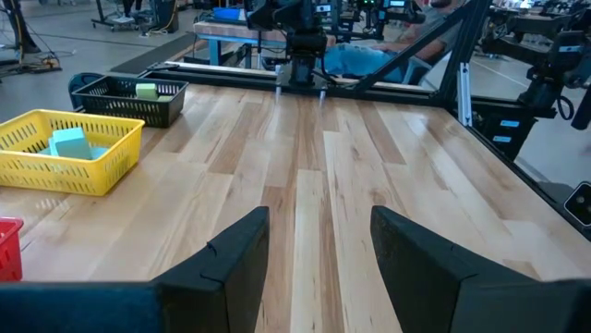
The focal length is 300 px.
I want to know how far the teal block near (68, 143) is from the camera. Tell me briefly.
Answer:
Looks like 13.3 inches.
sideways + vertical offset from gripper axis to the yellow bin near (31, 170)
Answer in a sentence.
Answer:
Move 11.9 inches to the left and 2.3 inches down.
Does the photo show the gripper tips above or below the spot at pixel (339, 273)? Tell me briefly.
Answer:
In the photo, the gripper tips are above the spot at pixel (339, 273).
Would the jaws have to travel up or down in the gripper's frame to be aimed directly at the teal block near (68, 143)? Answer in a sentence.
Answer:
For pointing at the teal block near (68, 143), the required vertical shift in the tool frame is down.
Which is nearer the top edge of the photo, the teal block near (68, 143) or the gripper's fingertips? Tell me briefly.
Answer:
The teal block near (68, 143) is closer to the top edge than the gripper's fingertips.
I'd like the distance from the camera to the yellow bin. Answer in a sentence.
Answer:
The yellow bin sits about 12.8 inches away.
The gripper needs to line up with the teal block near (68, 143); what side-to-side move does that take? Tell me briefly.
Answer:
10.7 inches to the left.
